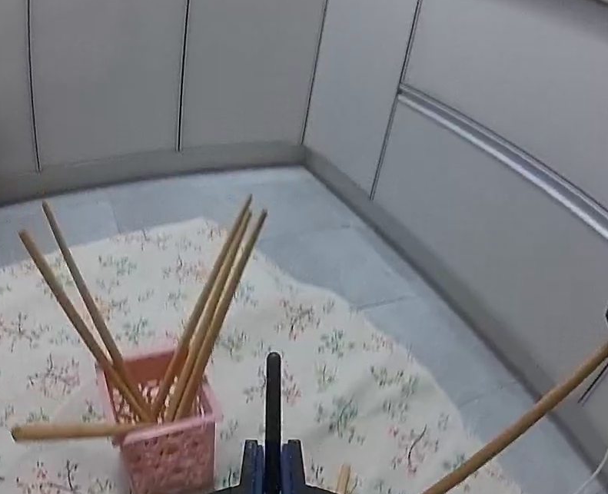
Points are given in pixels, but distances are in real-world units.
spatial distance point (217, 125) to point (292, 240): 44.4 cm
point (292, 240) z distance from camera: 119.7 cm
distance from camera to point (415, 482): 38.3 cm
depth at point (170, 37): 113.8 cm
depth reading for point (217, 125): 136.1 cm
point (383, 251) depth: 122.6 cm
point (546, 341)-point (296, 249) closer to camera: Point (546, 341)
